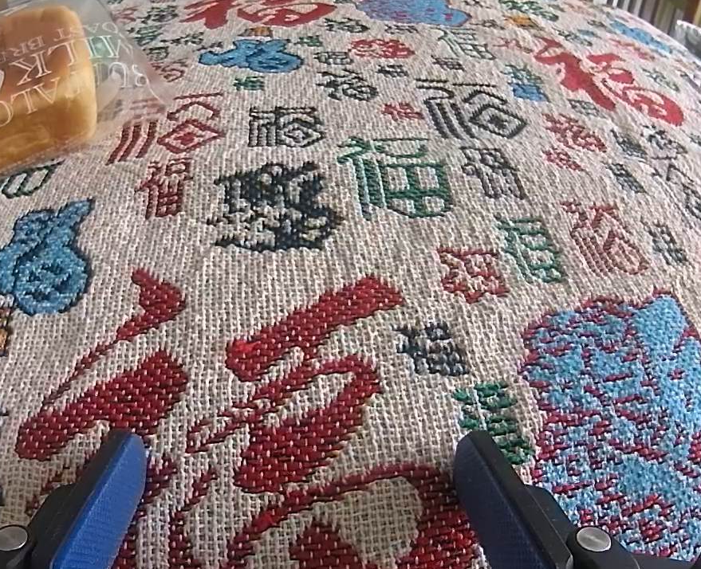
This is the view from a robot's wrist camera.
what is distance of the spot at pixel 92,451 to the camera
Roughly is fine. roughly 4 in
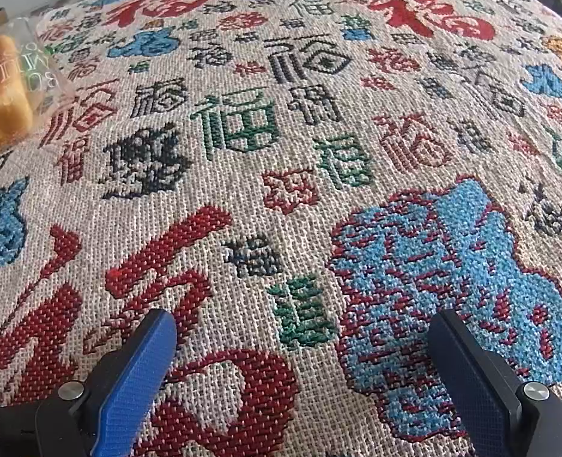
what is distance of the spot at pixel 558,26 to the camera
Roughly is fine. roughly 11 in
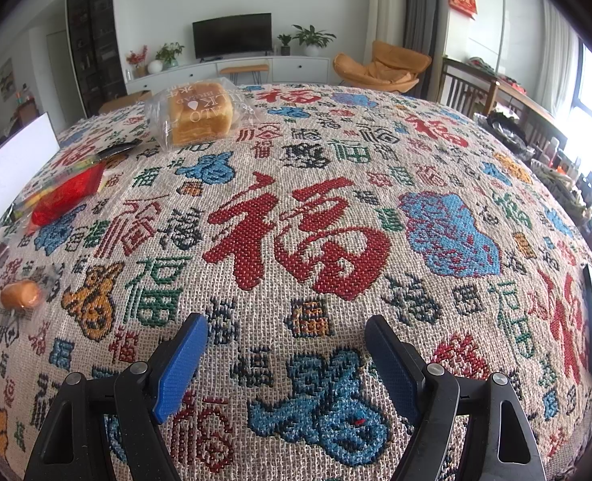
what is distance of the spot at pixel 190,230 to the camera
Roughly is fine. roughly 6 in
